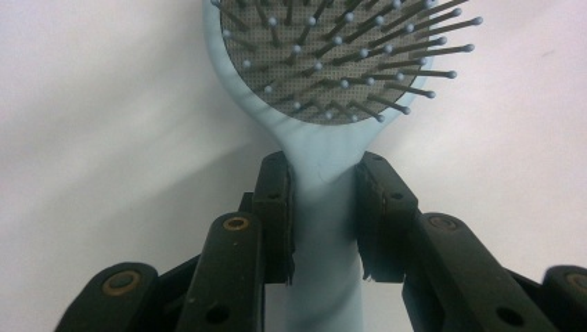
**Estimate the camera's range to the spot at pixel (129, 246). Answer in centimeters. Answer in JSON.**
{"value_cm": 12.2}

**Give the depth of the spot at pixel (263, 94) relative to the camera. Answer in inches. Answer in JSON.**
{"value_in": 3.2}

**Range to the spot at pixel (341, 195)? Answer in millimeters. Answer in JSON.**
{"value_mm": 90}

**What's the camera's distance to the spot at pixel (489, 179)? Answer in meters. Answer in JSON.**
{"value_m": 0.134}

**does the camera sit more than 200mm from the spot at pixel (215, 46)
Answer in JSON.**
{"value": false}

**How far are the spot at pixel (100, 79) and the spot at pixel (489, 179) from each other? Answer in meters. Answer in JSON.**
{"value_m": 0.173}

